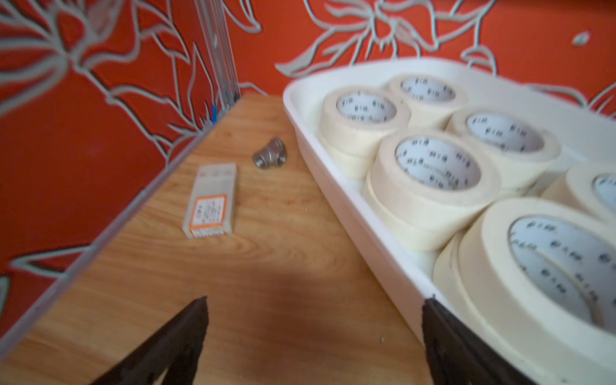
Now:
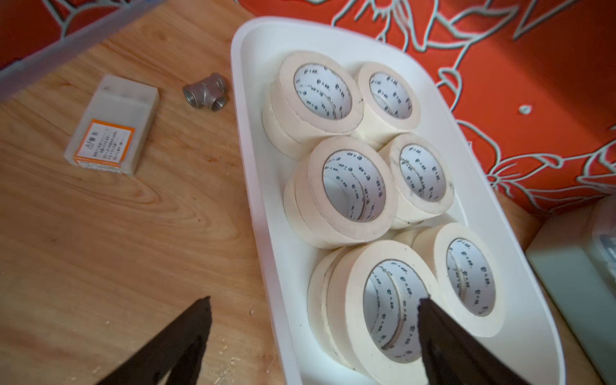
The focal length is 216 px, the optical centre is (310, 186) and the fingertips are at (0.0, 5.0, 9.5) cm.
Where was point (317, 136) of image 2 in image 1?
[376, 140]
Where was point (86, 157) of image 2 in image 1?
[197, 225]
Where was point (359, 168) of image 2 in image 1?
[431, 154]
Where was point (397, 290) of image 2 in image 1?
[556, 265]
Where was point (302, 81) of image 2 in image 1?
[343, 112]
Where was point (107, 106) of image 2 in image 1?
[205, 186]
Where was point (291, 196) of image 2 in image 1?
[375, 200]
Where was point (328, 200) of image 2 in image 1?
[414, 181]
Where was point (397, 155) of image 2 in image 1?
[464, 127]
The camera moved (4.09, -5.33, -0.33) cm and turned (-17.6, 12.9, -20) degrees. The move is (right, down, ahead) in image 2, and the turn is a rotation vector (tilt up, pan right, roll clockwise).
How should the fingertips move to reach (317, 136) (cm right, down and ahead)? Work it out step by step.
Same point in image 1: (376, 140)
Lens distortion: small
With the camera's turn undone = (376, 140) rotated by (17.6, -12.9, 20) degrees = (354, 89)
Shift in y = 89 - 136 = -47 px
Pixels from centre = 89 - 186 = -97 px
Depth = (focal length × move down - pixels from centre × move ahead) / shift = (216 × (-5.33) - (-97) × (-0.33)) / (-47) = (-1151.28 - 32.01) / (-47) = -1183.29 / (-47) = 25.2 cm
Right of the camera ≈ 0.8 cm
Down from the camera ≈ -5.4 cm
From the fingertips = (right, down, depth) - fingertips = (0.8, -5.4, 25.2) - (0.0, 5.0, 9.5) = (0.8, -10.4, 15.7) cm
Is that point where the fingertips would close? no
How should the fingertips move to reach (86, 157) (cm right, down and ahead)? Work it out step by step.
Same point in image 1: (197, 225)
Lens distortion: small, but non-square pixels can throw off triangulation
Depth ≈ 19.4 cm
Right of the camera ≈ -20.2 cm
Down from the camera ≈ -2.4 cm
From the fingertips = (right, down, depth) - fingertips = (-20.2, -2.4, 19.4) - (0.0, 5.0, 9.5) = (-20.2, -7.4, 9.9) cm
Is that point where the fingertips would close? no
